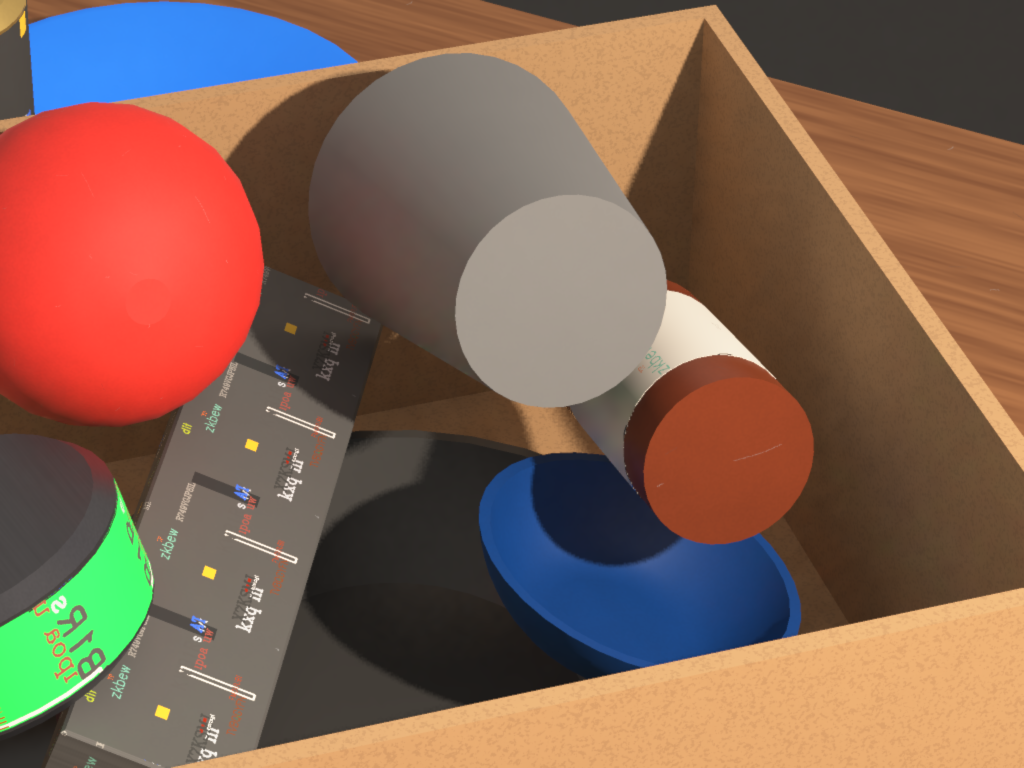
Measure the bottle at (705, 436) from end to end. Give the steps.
True span ~ 5.2 cm
Edges: (637, 366), (782, 515)
Apparent span = sqrt((782 - 637)**2 + (515 - 366)**2) = 208 px
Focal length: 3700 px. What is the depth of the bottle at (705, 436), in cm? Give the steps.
Distance = focal length * true span / apparent span = 3700 * 5.2 / 208 = 92.5 cm
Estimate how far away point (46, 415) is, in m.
0.91
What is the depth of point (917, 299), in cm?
92.3
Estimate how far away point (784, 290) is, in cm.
100.5
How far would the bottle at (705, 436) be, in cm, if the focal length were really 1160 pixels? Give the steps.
Distance = focal length * true span / apparent span = 1160 * 5.2 / 208 = 29.0 cm
